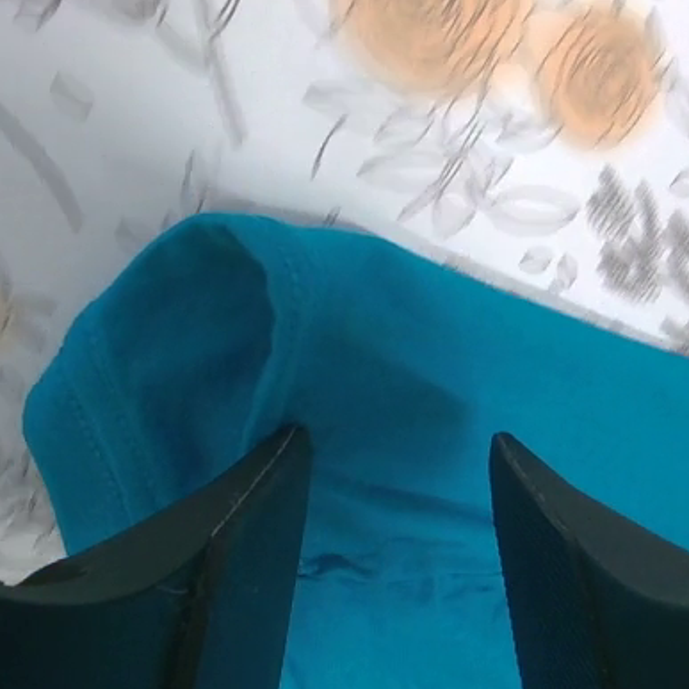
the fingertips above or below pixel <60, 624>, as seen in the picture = above
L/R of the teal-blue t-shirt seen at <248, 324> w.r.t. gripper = left
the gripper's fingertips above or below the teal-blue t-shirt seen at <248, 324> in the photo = below
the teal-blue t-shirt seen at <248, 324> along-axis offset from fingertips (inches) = 0.3
